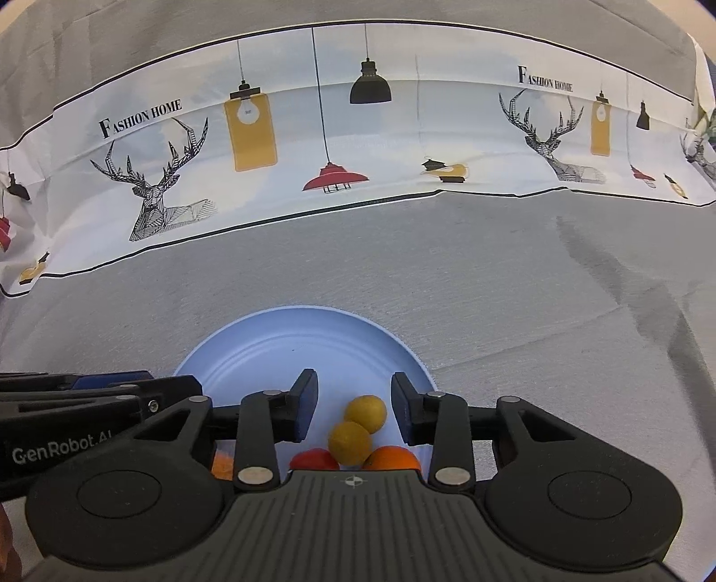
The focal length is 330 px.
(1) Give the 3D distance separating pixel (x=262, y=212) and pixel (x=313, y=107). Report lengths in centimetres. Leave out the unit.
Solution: 17.1
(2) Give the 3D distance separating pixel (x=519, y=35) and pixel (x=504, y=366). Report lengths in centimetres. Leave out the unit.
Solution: 49.1
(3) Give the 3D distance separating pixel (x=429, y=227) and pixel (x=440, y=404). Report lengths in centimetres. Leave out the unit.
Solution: 27.8
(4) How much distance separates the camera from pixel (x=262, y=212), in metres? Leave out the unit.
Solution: 0.367
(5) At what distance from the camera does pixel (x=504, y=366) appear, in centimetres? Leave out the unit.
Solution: 24.6
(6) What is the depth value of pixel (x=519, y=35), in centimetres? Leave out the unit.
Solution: 34.7
